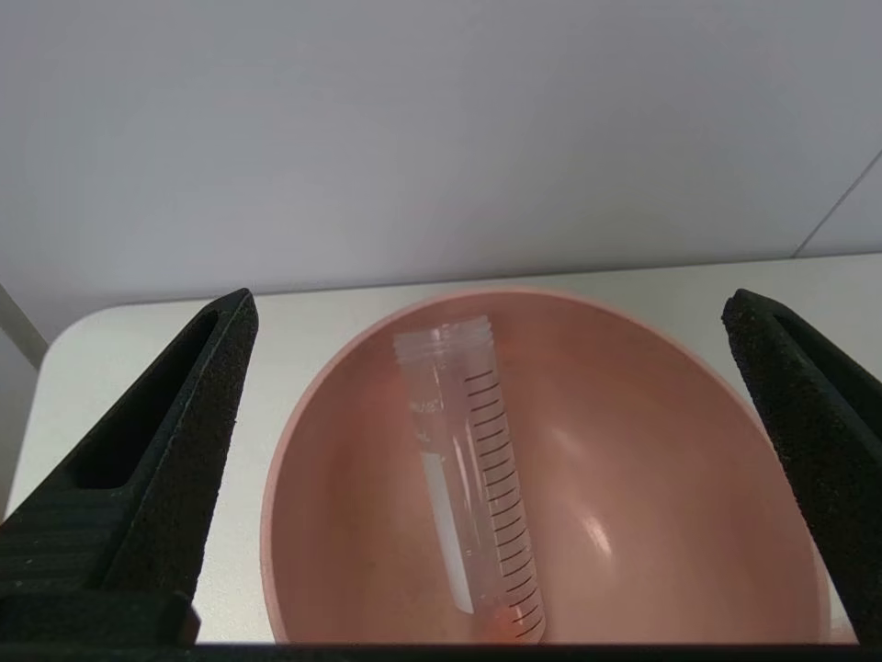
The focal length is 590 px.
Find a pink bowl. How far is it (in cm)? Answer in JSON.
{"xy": [663, 516], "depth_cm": 20.3}
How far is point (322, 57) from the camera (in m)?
0.190
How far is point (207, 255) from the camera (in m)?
0.253
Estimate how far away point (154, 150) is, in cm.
20.6
